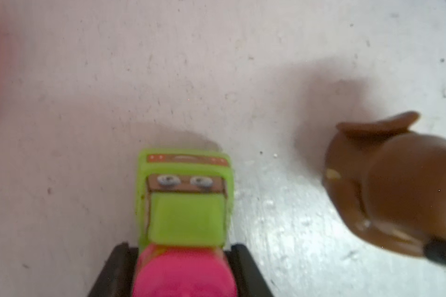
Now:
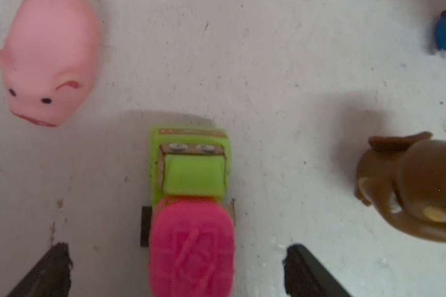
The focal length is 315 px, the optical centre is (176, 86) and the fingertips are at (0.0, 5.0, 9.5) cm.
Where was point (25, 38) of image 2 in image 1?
out of view
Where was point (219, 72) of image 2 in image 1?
[150, 52]
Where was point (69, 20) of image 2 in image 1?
out of view
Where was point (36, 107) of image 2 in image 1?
out of view
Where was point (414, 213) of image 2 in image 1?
[382, 230]
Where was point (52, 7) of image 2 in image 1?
out of view
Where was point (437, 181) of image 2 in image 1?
[409, 206]
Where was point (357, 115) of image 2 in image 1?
[329, 88]
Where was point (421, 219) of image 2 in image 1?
[391, 236]
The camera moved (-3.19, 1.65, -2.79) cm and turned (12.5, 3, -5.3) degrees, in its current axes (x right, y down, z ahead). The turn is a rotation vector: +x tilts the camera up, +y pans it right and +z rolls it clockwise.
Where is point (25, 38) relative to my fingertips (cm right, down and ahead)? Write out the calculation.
Match in image 1: out of view, so can't triangulate
Depth by eye ≈ 10.4 cm
Right of the camera = (x - centre x) · depth / focal length = (25 - 176) · 10.4 / 315 = -5.0 cm
Down from the camera = (y - centre y) · depth / focal length = (38 - 86) · 10.4 / 315 = -1.6 cm
Offset = (right, down, depth) - fingertips = (-5.0, -1.6, 10.4) - (0.0, 5.0, 9.5) = (-5.0, -6.6, 0.9) cm
If I closed now, would that point be between the fingertips? no
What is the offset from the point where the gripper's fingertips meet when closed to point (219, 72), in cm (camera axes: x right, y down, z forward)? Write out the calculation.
Match in image 1: (150, 52)
Lens distortion: small
Corrected for the turn = (150, 52) rotated by (-12.5, -3, 5.3) degrees = (133, 118)
Parallax in x = 133 - 219 = -86 px
Pixels from centre = 133 - 176 = -43 px
Depth = (focal length · move right - pixels from centre · move ahead) / parallax = (315 · (-3.19) - (-43) · (-2.79)) / (-86) = (-1004.85 - 119.97) / (-86) = -1124.82 / (-86) = 13.1 cm
Right of the camera = (x - centre x) · depth / focal length = (219 - 176) · 13.1 / 315 = 1.8 cm
Down from the camera = (y - centre y) · depth / focal length = (72 - 86) · 13.1 / 315 = -0.6 cm
Offset = (right, down, depth) - fingertips = (1.8, -0.6, 13.1) - (0.0, 5.0, 9.5) = (1.8, -5.6, 3.6) cm
If I closed now, would that point be between the fingertips? no
